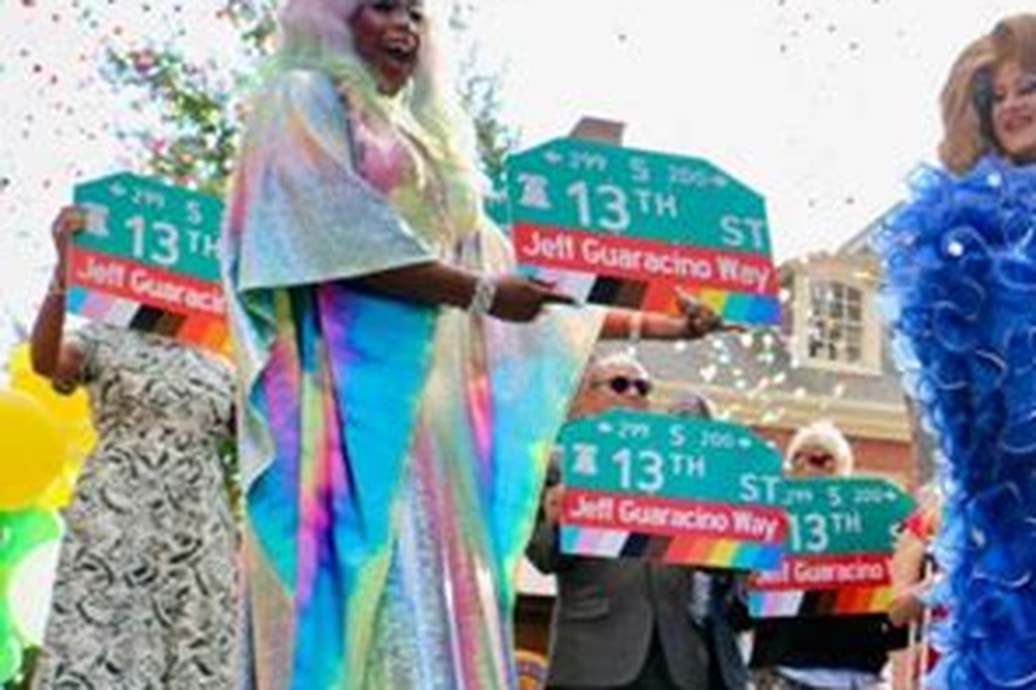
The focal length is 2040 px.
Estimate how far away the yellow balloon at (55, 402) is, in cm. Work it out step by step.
Endpoints: (10, 351), (92, 443)
Real span ≈ 38.3 cm
Span in the image = √((92 - 10)² + (443 - 351)²) = 123 px
Distance from the camera = focal length · real span / span in the image = 2040 · 38.3 / 123 = 635.2 cm
